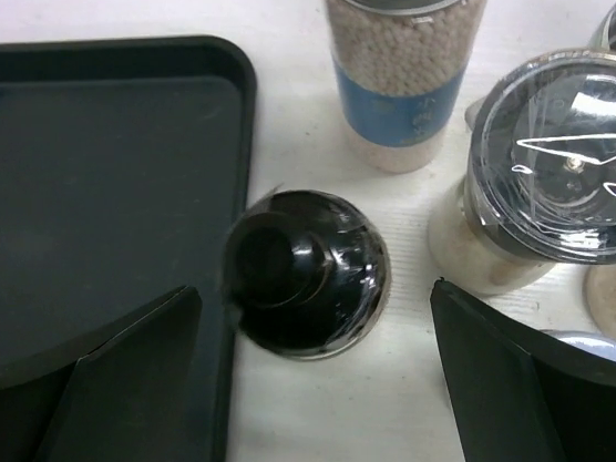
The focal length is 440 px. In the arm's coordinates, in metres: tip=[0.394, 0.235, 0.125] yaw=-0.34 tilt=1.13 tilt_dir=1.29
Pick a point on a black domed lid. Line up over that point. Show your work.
Black domed lid: pixel (306, 262)
Where the gripper would land: (314, 294)
Error right in the image ≈ 0.004 m
Error up in the image ≈ 0.004 m
Image right, in the arm's axes = (cos(yaw), sin(yaw)) = (cos(-0.34), sin(-0.34)) = (0.943, -0.333)
Image up, in the arm's axes = (-sin(yaw), cos(yaw)) = (0.333, 0.943)
Move = error right · image right + error up · image up = 0.004 · (0.943, -0.333) + 0.004 · (0.333, 0.943) = (0.005, 0.002) m
New position = tip + move = (0.394, 0.235) + (0.005, 0.002) = (0.399, 0.237) m
Distance to move = √(0.005² + 0.002²) = 0.005 m
Lined up before the move (within 0.02 m)? 0.005 < 0.02, so yes
